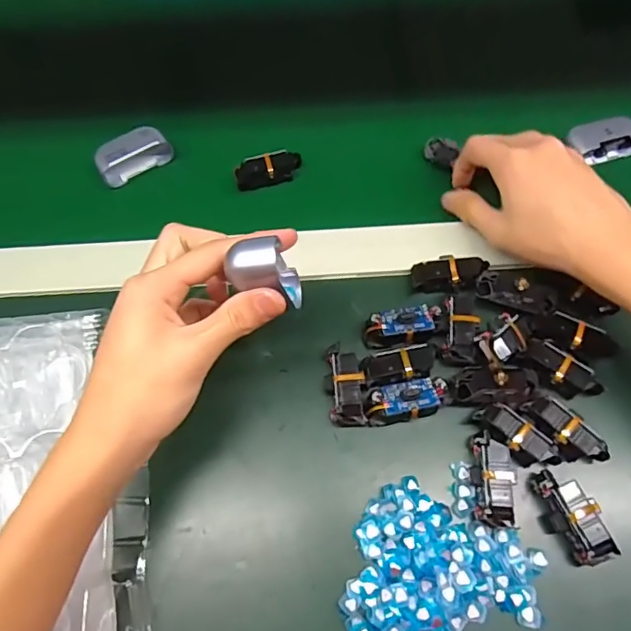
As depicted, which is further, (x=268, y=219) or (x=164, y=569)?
(x=268, y=219)

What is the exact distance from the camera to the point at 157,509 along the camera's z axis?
1.013 ft

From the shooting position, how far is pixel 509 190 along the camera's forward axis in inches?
13.14

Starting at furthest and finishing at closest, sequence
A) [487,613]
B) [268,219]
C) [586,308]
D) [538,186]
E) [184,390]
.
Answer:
1. [268,219]
2. [586,308]
3. [538,186]
4. [487,613]
5. [184,390]

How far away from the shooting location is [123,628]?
0.910ft

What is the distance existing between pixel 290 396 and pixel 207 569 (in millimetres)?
114

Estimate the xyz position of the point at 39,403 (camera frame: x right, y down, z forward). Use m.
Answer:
(-0.184, 0.058, 0.335)

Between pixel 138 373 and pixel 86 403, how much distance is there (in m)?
0.030

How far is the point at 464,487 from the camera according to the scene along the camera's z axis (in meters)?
0.309

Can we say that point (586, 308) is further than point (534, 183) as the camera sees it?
Yes

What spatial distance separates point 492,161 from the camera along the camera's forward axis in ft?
1.133

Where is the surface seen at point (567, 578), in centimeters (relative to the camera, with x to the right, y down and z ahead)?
(14.4, 15.1, 28.8)

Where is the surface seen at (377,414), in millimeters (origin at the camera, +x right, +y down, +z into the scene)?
(39, 63, 319)

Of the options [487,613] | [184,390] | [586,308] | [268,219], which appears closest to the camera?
[184,390]

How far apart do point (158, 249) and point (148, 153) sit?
0.171 m

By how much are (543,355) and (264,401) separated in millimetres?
184

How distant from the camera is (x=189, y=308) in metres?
0.322

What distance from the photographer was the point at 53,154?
80.7 cm

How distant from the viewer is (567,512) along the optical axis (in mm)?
287

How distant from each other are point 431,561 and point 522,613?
0.056m

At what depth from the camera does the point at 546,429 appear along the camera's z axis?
309 mm

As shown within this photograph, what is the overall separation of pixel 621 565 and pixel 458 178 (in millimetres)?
284

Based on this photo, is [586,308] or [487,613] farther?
[586,308]
